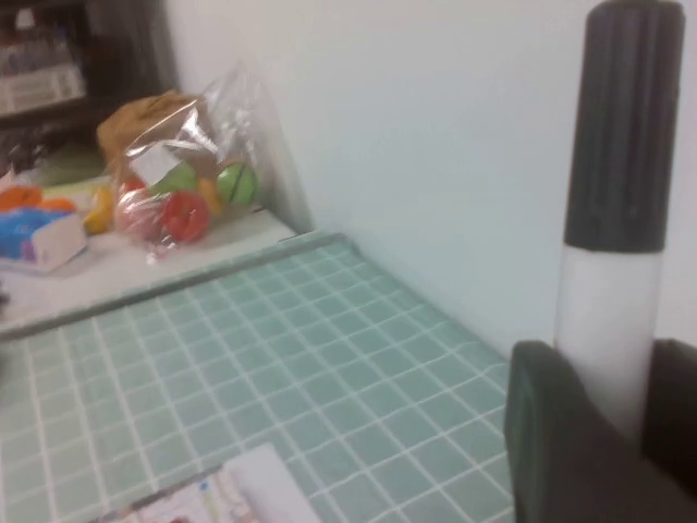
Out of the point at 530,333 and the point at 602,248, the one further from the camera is the point at 530,333.
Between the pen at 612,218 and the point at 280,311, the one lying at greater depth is the point at 280,311.
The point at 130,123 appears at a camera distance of 117.0 cm.
